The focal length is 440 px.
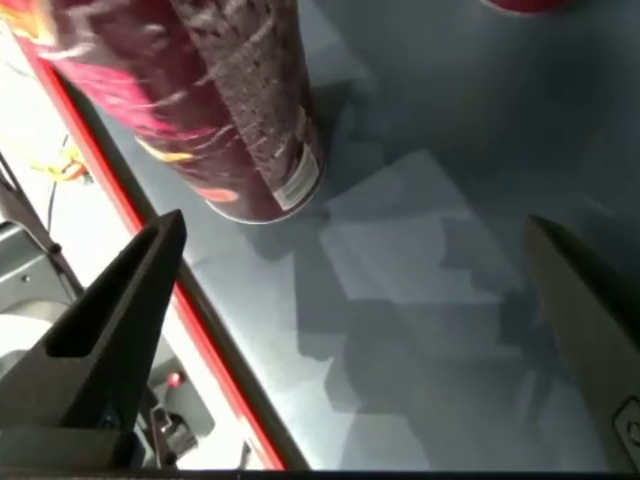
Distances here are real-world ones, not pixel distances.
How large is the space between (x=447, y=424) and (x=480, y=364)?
0.109 feet

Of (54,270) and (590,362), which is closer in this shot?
(590,362)

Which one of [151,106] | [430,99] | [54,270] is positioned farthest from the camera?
[54,270]

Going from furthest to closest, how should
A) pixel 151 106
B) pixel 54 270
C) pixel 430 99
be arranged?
pixel 54 270 > pixel 430 99 > pixel 151 106

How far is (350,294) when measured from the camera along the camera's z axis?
0.737 ft

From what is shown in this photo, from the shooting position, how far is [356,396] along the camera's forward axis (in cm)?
21.4

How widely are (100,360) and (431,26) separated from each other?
25.5cm

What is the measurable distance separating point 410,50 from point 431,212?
0.099 meters

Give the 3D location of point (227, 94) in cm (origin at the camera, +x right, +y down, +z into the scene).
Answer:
(-2.3, -3.6, 10.8)

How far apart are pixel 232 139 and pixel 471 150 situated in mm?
156

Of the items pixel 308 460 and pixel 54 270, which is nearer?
pixel 308 460

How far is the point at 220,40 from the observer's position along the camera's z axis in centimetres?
9.2

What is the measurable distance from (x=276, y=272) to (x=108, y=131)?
127mm

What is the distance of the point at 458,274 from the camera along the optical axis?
0.224 meters

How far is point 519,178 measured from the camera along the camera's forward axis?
23.4cm

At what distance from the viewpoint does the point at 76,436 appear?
2.43 inches

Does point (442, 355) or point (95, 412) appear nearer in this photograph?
point (95, 412)

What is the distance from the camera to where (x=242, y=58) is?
3.98 inches

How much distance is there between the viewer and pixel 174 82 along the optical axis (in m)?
0.096

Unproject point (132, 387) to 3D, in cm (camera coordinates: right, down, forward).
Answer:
(-3.8, 3.0, 8.9)

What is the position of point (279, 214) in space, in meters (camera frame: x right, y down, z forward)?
(-0.020, -0.013, 0.218)

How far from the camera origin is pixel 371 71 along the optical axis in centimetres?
25.1

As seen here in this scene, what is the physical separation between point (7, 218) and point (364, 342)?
13.93 inches
